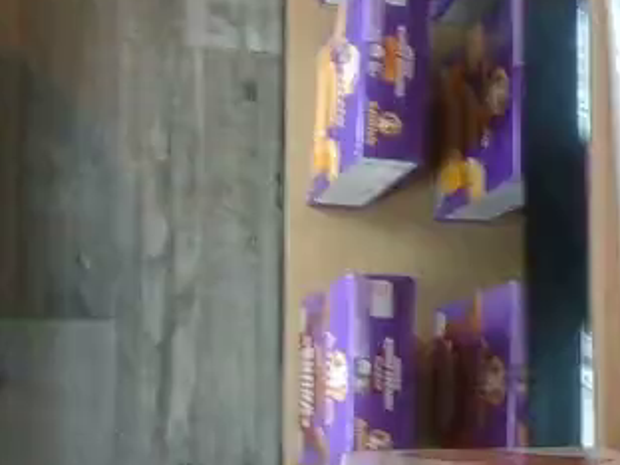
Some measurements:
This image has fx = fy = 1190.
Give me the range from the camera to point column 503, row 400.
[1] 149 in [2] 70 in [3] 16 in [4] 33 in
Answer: [4]
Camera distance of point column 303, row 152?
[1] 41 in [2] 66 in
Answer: [1]
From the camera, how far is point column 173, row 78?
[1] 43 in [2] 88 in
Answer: [1]
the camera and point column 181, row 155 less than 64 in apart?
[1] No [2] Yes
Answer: [2]
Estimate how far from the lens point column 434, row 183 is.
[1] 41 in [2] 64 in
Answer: [1]
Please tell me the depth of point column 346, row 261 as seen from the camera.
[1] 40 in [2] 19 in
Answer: [1]
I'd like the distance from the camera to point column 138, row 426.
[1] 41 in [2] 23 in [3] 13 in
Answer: [1]
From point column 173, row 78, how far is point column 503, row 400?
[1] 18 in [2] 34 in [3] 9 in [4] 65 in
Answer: [1]
